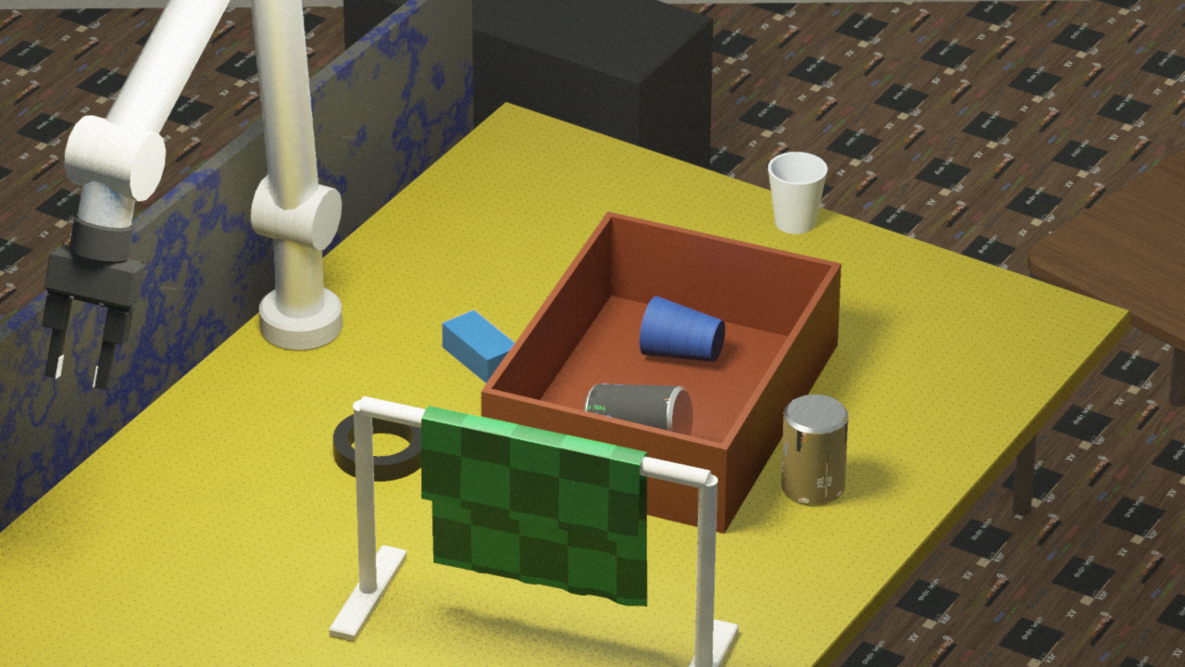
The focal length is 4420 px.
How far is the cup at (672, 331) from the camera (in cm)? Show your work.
True size ≈ 10.1 cm
Endpoints: (641, 323), (722, 346)
Size in the image = sqrt((722 - 641)^2 + (346 - 323)^2) = 84 px
Depth = focal length * true size / size in the image = 4420 * 10.1 / 84 = 531.5 cm
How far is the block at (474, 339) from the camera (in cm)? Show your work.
True size ≈ 5.8 cm
Endpoints: (458, 360), (489, 322)
Size in the image = sqrt((489 - 458)^2 + (360 - 322)^2) = 49 px
Depth = focal length * true size / size in the image = 4420 * 5.8 / 49 = 523.2 cm
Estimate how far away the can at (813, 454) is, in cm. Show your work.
True size ≈ 12.7 cm
Endpoints: (812, 505), (816, 395)
Size in the image = sqrt((816 - 812)^2 + (505 - 395)^2) = 110 px
Depth = focal length * true size / size in the image = 4420 * 12.7 / 110 = 510.3 cm
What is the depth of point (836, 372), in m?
5.309
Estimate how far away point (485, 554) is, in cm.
488.2
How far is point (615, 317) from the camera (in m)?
5.396
